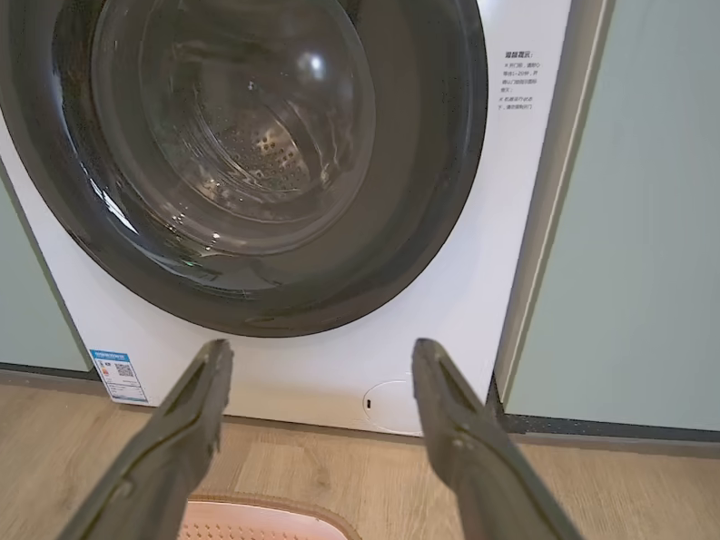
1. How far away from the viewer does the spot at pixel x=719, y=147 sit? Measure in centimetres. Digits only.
43.9
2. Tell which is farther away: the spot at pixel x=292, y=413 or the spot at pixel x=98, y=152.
spot at pixel x=292, y=413
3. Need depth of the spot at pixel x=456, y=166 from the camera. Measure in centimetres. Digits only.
41.2
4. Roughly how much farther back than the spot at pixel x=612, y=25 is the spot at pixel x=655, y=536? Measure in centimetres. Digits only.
18.0
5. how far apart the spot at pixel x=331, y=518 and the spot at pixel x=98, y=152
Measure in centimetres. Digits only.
46.4
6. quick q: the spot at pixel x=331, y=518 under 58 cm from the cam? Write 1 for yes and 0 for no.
1
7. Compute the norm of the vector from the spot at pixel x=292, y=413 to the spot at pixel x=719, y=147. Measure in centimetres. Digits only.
59.5
